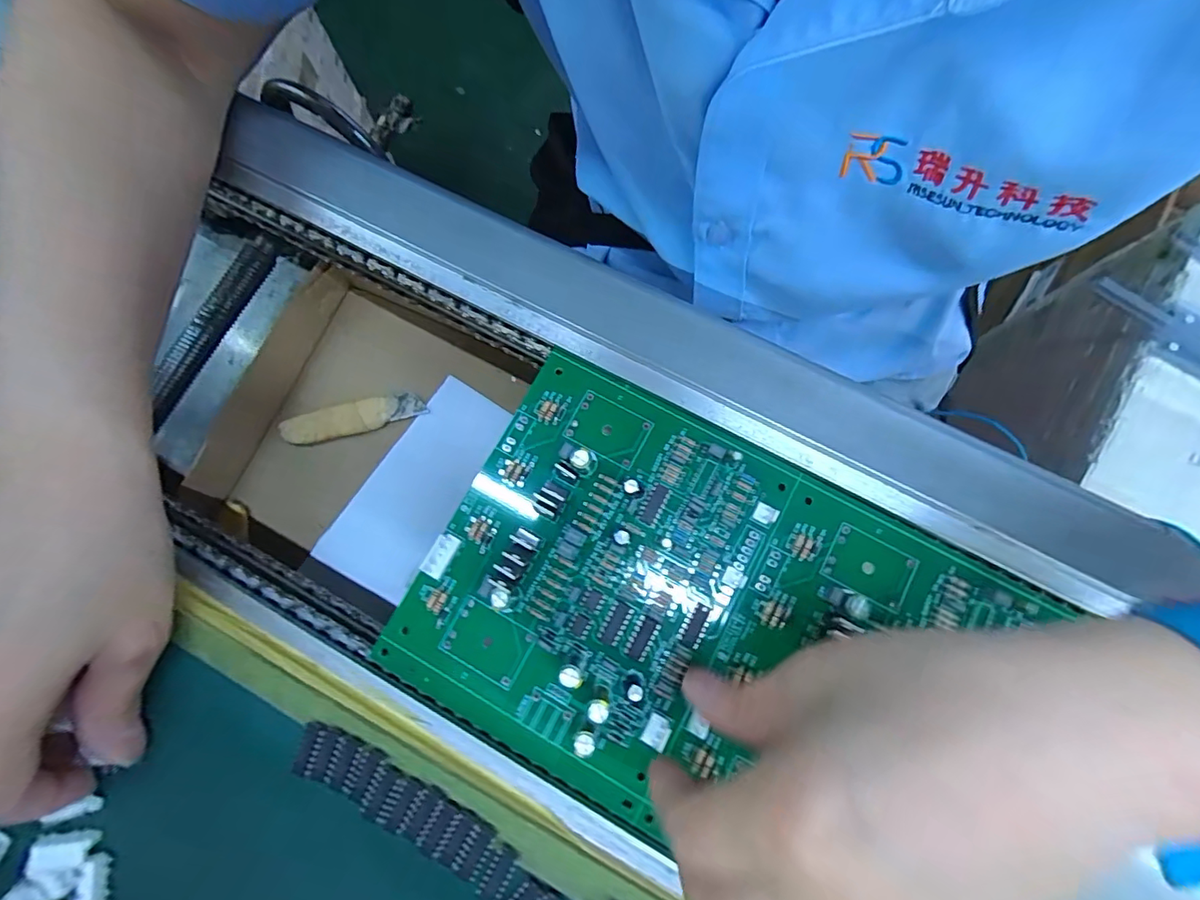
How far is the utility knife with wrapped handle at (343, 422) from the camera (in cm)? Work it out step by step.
Edges: (279, 435), (424, 402)
Real size: about 10.1 cm
Apparent size = sqrt((424 - 279)^2 + (435 - 402)^2) = 149 px
Focal length: about 510 px
Distance = focal length * real size / apparent size = 510 * 10.1 / 149 = 34.6 cm
